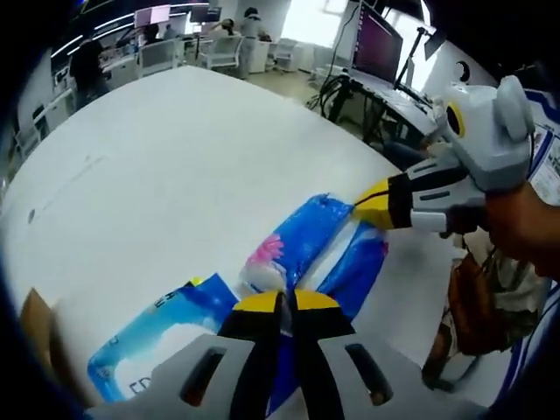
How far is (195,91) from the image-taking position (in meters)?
0.38

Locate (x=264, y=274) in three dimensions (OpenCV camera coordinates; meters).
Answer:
(-0.014, 0.042, 0.113)

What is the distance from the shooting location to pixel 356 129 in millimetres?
2210

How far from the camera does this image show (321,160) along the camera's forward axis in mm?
284

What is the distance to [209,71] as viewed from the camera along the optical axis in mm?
536

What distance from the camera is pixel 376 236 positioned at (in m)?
0.14

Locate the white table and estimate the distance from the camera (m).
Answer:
(175,175), 0.206 m

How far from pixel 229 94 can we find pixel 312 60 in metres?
4.42

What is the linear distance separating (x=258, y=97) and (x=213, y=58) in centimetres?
242.1

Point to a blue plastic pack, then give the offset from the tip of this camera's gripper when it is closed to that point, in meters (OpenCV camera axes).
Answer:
[302, 236], offset (0.014, -0.030, 0.011)

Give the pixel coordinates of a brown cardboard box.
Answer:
[40, 328]

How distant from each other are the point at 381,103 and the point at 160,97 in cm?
56.4

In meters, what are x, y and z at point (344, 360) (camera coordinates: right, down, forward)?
(0.020, 0.052, 0.045)

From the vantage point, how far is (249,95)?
0.40 meters

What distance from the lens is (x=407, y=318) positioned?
0.16 meters

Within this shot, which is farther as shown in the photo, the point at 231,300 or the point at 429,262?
the point at 429,262

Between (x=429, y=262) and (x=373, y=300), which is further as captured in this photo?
(x=429, y=262)

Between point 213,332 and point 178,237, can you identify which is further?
point 178,237

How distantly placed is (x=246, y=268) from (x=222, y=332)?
6.0cm

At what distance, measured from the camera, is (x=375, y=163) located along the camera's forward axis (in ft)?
1.07
